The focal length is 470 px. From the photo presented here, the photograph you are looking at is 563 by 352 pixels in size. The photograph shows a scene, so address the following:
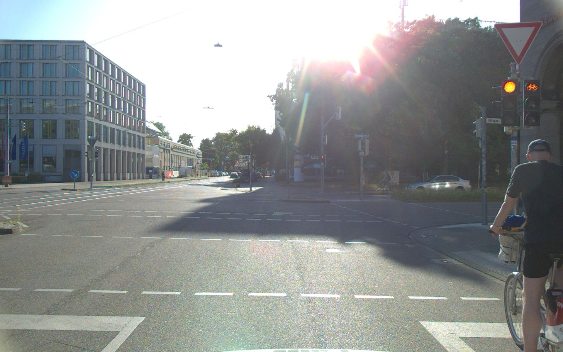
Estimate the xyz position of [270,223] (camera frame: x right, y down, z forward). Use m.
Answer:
(-0.51, 1.53, 15.09)

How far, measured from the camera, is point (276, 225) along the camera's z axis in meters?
14.5

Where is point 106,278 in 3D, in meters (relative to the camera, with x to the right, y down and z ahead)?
(-2.66, 1.49, 7.02)

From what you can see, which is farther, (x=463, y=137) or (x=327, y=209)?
(x=463, y=137)

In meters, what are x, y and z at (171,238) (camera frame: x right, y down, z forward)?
(-2.76, 1.48, 11.37)

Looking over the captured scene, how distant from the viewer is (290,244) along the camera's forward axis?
34.7 feet

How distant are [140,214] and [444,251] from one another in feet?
36.1

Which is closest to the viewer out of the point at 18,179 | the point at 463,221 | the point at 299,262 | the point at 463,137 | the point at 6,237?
the point at 299,262

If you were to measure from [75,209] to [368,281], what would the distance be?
14774 millimetres

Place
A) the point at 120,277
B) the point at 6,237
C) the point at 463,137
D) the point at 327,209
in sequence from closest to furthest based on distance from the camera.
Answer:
the point at 120,277, the point at 6,237, the point at 327,209, the point at 463,137

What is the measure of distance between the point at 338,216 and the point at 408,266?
30.7ft

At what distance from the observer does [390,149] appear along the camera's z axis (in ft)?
152

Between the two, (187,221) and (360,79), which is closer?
(187,221)

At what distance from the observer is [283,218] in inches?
670

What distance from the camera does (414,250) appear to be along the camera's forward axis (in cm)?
1028

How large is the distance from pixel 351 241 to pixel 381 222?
14.6 feet

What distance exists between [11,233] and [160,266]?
5.38m

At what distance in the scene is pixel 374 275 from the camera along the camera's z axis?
7626mm

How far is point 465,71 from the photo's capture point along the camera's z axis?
43.9 meters

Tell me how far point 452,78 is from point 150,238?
1441 inches

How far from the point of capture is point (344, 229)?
1382 centimetres

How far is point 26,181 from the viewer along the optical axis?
68.9 m

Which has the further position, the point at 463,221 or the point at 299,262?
the point at 463,221
